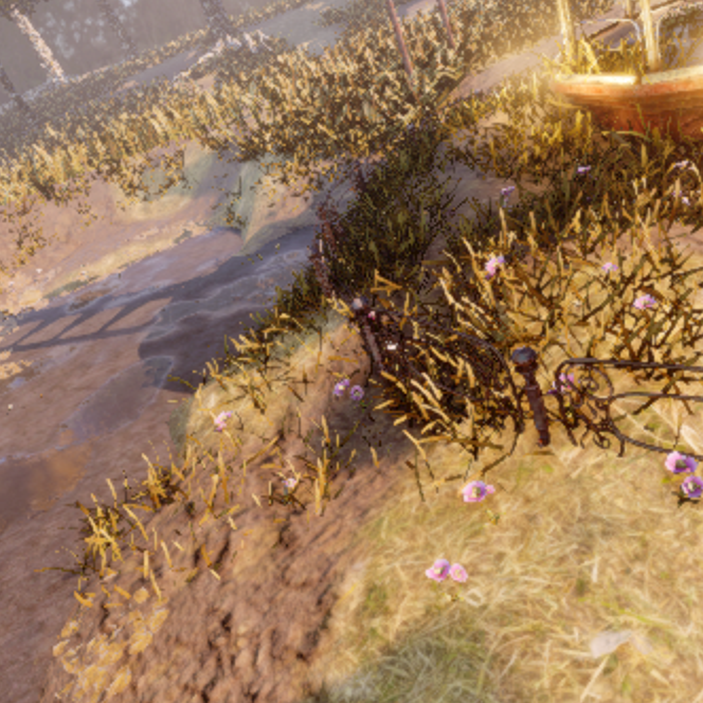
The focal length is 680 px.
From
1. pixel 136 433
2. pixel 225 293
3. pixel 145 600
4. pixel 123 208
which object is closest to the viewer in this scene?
pixel 145 600

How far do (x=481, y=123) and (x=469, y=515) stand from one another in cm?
820

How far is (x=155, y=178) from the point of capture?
66.9 feet

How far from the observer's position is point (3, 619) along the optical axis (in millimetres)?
6124

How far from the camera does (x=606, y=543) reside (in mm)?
3782

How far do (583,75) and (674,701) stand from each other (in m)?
7.95

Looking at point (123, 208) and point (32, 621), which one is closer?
point (32, 621)

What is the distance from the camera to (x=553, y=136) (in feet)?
29.9

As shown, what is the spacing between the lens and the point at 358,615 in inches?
168

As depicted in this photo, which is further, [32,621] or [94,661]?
[32,621]

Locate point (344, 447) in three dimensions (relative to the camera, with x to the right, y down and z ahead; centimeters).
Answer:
(-6, 90, 646)

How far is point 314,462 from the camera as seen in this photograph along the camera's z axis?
6.37 m

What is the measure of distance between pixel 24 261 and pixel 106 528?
14.3m

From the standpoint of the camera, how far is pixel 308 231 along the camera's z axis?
45.4 ft

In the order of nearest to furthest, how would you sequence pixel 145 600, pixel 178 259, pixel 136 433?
1. pixel 145 600
2. pixel 136 433
3. pixel 178 259

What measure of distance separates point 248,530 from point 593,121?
300 inches

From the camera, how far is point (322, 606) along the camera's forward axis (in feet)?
14.9

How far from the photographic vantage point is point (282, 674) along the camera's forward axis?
14.0 ft

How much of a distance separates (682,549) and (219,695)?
295cm

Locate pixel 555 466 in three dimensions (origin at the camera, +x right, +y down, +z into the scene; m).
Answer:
(1.32, 0.74, 4.35)

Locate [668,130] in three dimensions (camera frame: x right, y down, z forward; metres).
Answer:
(3.66, -2.57, 7.69)

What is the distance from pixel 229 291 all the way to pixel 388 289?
560cm

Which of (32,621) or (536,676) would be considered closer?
(536,676)
